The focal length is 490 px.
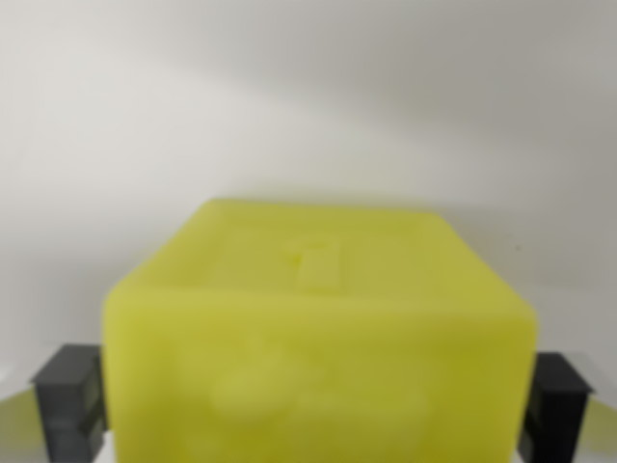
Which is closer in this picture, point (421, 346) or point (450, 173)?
point (421, 346)

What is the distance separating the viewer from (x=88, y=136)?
0.353 ft

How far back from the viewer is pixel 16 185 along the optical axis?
110 mm

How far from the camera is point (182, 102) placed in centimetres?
10.5

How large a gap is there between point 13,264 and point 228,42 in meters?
0.072

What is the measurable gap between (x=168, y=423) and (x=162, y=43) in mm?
75

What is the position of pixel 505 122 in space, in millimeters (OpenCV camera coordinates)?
(41, -24, 106)

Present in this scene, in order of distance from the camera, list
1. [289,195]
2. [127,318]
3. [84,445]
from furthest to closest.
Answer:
[289,195] → [84,445] → [127,318]

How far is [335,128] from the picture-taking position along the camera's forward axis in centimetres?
10.7

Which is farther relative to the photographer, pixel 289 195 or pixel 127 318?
pixel 289 195

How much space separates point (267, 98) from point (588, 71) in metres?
0.068

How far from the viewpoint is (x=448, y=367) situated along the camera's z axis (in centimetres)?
6.7

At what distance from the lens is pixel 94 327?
120mm

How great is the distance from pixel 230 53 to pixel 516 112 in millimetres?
62

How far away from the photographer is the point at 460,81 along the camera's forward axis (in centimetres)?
10.4

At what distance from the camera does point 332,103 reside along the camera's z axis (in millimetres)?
105

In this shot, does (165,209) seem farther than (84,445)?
Yes

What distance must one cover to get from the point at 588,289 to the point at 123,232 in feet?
0.359

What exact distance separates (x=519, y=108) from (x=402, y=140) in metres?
0.025

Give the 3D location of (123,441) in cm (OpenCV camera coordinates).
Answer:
(-2.7, 2.9, 6.9)

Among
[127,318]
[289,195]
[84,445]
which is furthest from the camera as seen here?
[289,195]

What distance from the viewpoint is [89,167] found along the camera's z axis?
0.109m

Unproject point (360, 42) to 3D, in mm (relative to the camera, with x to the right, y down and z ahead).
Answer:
(9, -40, 102)
